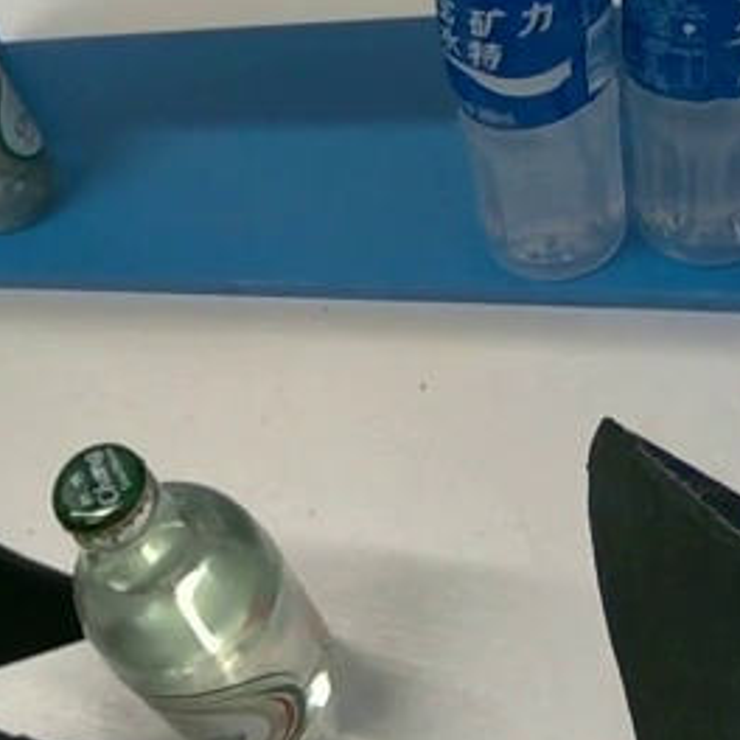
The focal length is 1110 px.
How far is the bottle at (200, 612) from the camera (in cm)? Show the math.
True size ≈ 6.0 cm
Edge pixels: (126, 687), (273, 540)
Apparent size = √((273 − 126)² + (687 − 540)²) = 208 px
Depth = focal length × true size ÷ apparent size = 1110 × 6.0 ÷ 208 = 32.0 cm
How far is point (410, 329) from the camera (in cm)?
51.1
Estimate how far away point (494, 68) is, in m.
0.401
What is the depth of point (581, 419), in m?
0.460
